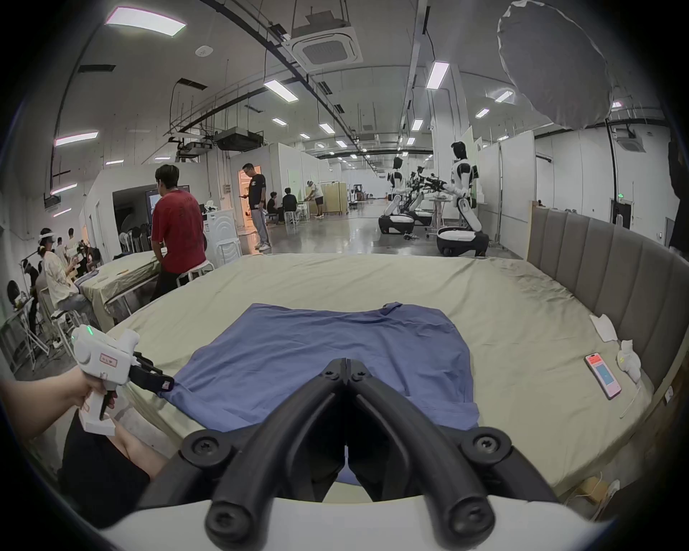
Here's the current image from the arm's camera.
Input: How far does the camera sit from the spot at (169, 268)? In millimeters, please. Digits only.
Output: 1194
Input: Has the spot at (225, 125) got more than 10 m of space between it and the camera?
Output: Nope.
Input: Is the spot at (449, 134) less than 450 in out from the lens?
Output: Yep.
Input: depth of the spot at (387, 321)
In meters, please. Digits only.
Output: 0.549
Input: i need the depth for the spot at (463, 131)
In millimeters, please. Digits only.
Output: 4375
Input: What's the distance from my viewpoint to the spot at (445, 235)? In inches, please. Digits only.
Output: 99.0
